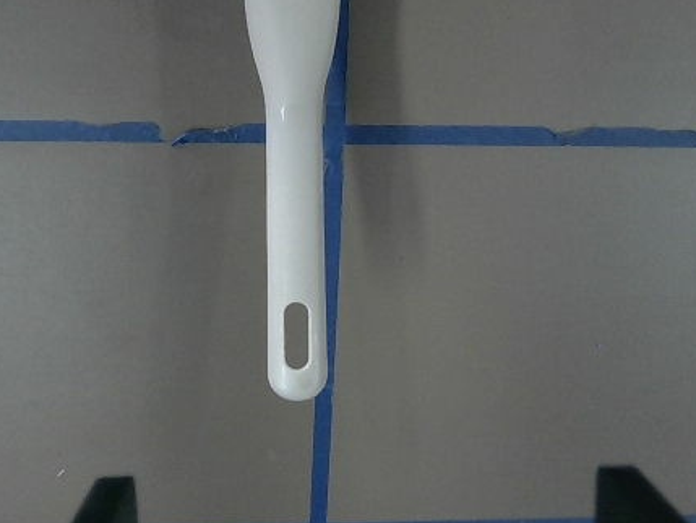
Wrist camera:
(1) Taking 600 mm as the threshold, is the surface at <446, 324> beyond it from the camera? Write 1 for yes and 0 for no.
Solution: 0
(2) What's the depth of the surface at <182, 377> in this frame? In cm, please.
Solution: 40.4 cm.
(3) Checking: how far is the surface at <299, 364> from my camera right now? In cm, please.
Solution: 31.2 cm.
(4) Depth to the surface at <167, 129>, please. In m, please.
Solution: 0.350 m.
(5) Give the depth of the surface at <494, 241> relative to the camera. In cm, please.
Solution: 38.9 cm.
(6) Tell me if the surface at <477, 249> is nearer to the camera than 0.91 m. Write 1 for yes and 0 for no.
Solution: 1
